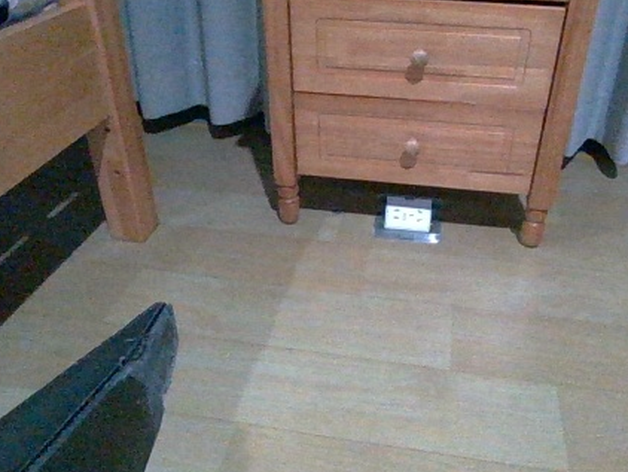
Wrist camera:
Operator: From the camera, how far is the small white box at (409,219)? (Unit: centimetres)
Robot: Roughly 102.1 cm.
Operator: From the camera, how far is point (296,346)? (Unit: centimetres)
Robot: Roughly 80.9 cm.
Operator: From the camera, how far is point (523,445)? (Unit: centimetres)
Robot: Roughly 67.2 cm.
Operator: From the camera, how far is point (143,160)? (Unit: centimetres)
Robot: Roughly 96.1 cm.
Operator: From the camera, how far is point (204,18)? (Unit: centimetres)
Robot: Roughly 115.1 cm.
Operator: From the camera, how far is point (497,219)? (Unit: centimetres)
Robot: Roughly 104.3 cm.
